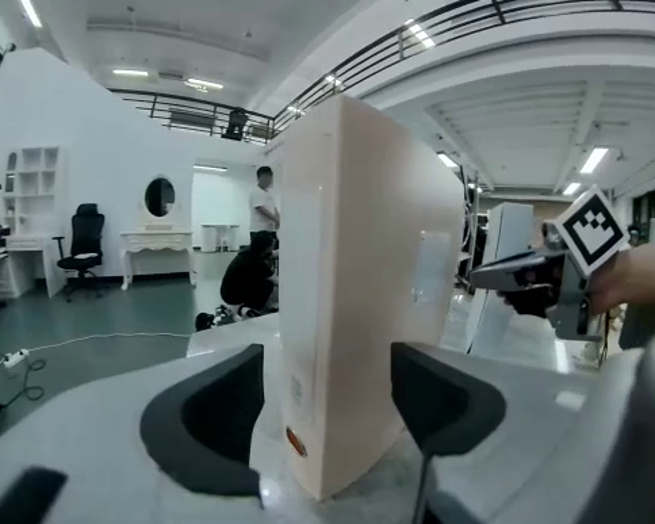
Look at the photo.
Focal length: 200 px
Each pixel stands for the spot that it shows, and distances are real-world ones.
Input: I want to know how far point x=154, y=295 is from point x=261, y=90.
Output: about 6.59 metres
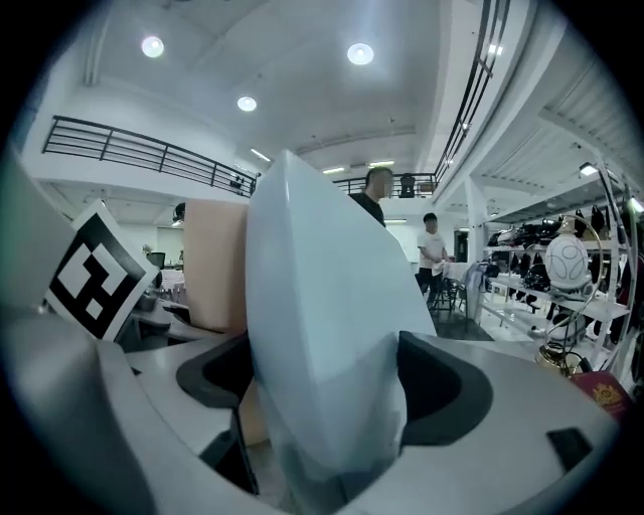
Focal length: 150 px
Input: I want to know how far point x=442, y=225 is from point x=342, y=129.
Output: about 5.37 metres
